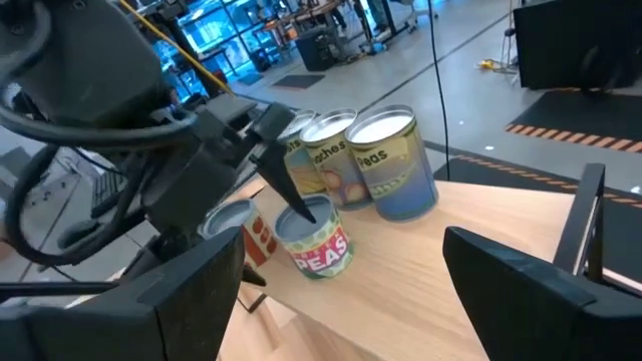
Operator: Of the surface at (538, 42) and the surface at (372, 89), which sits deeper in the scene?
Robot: the surface at (372, 89)
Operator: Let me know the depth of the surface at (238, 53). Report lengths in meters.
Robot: 4.86 m
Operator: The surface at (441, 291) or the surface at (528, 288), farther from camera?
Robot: the surface at (441, 291)
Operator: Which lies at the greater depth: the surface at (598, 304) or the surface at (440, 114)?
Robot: the surface at (440, 114)
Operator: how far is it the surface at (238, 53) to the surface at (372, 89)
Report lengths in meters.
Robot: 2.40 m
